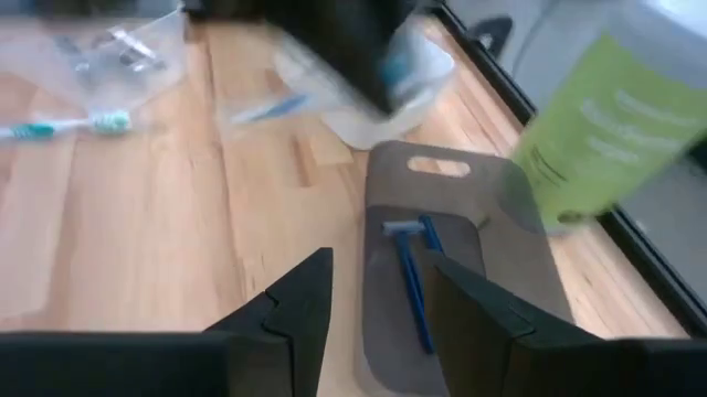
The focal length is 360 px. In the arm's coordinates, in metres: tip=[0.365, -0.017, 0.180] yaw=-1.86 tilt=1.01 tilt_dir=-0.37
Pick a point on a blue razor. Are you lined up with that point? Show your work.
Blue razor: pixel (411, 281)
Where the gripper would land if lowered straight down: (331, 382)
Gap right in the picture ≈ 0.068 m
Gap up in the picture ≈ 0.082 m
Picture right, in the arm's axes = (cos(yaw), sin(yaw)) = (cos(-1.86), sin(-1.86)) = (-0.285, -0.958)
Picture up, in the arm's axes = (-sin(yaw), cos(yaw)) = (0.958, -0.285)
Move = gap right × picture right + gap up × picture up = 0.068 × (-0.285, -0.958) + 0.082 × (0.958, -0.285) = (0.059, -0.089) m
New position = tip + move = (0.365, -0.017) + (0.059, -0.089) = (0.424, -0.106) m
Distance to move = √(0.059² + (-0.089)²) = 0.107 m
Lined up (within 0.02 m)? 0.107 ≥ 0.02, so no
